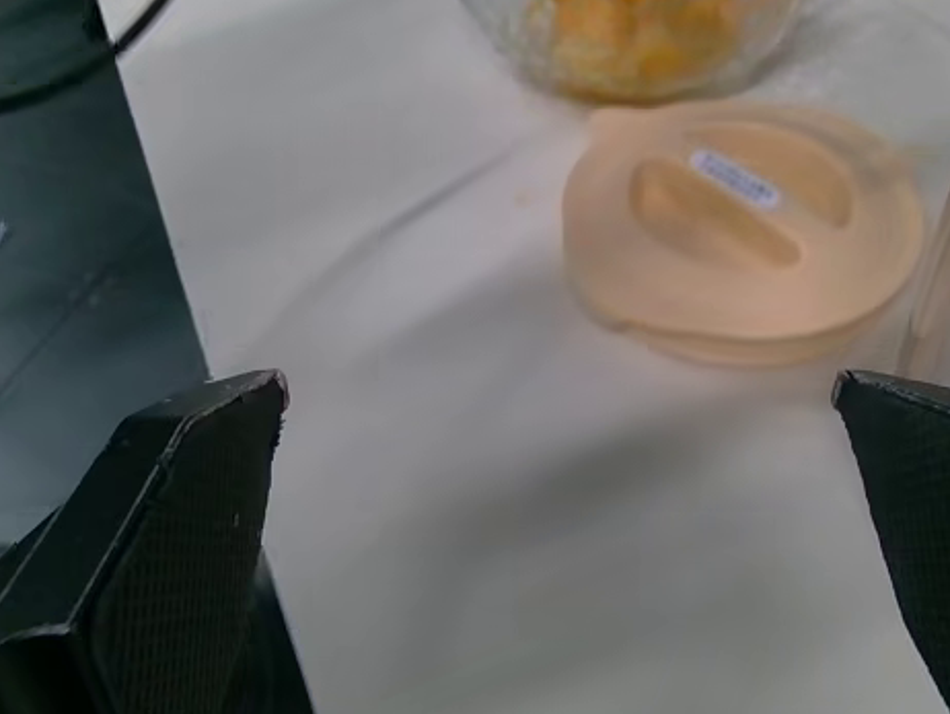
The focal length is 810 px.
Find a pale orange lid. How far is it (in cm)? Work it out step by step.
Position in the image: (741, 233)
Endpoints: (564, 232), (922, 232)
Span in pixels = 922 − 564 = 358 px
Real span ≈ 13.1 cm
Depth = focal length × real span / span in pixels = 810 × 13.1 / 358 = 29.6 cm
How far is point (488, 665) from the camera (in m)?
0.219
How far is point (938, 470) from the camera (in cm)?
7.8
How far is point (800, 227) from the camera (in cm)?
28.5
